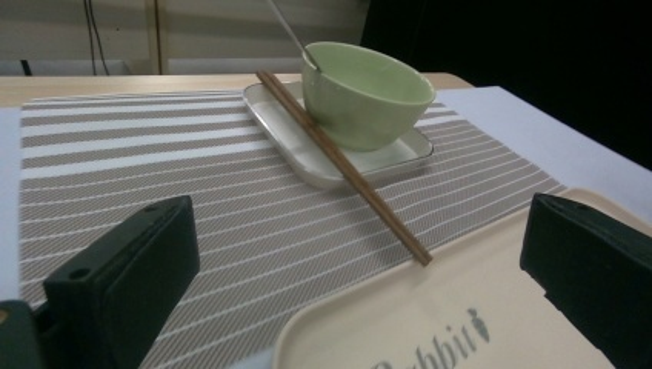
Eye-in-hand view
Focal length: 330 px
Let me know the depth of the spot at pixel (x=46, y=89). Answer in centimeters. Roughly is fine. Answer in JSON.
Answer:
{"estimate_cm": 31}
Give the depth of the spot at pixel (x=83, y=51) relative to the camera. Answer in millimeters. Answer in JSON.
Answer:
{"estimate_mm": 1152}
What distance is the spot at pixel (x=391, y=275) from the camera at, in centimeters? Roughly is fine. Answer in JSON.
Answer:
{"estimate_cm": 20}
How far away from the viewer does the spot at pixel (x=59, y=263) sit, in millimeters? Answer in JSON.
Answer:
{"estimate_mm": 167}
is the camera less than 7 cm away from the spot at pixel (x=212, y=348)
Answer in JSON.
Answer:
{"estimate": false}
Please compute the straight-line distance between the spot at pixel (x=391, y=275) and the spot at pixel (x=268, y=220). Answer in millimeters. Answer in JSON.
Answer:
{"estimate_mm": 87}
